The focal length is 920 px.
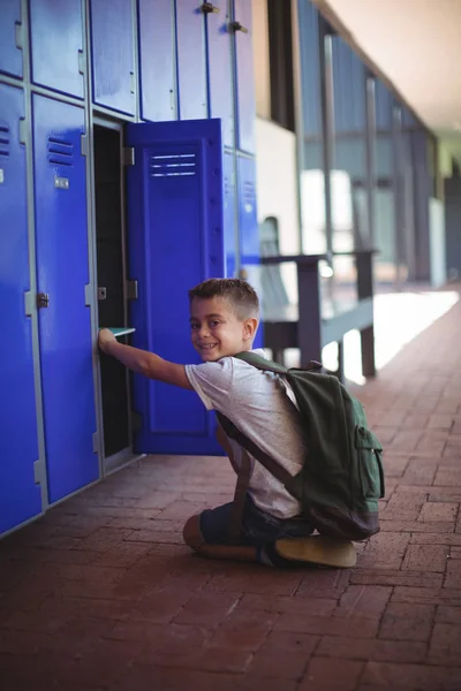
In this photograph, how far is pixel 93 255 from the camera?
138 inches

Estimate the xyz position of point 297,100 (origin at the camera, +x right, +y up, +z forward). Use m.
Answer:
(0.59, 2.13, 7.96)

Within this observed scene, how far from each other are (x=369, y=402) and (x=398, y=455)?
1453 millimetres

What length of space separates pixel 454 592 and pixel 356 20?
25.2ft

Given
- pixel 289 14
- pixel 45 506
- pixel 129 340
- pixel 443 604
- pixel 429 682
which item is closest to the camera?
pixel 429 682

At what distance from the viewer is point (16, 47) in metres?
2.94

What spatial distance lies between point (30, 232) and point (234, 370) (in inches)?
33.6

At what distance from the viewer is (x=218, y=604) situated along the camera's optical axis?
102 inches

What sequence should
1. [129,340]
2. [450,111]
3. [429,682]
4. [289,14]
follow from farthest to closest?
[450,111], [289,14], [129,340], [429,682]

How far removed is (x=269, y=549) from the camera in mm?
2861

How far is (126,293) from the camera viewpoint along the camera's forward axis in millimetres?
4012

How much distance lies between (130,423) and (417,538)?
1.48m

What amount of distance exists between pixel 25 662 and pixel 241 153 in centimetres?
341

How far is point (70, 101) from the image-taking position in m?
3.33

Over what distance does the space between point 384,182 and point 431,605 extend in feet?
51.5

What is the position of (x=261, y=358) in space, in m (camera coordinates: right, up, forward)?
(0.10, -0.04, 2.90)

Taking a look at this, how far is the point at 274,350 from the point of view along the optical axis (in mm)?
5676

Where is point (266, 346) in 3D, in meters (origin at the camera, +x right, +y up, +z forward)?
(0.21, 0.00, 5.23)

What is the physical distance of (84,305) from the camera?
342 cm

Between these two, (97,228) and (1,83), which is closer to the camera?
(1,83)

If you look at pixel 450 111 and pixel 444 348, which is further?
pixel 450 111

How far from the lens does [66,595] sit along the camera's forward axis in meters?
2.68
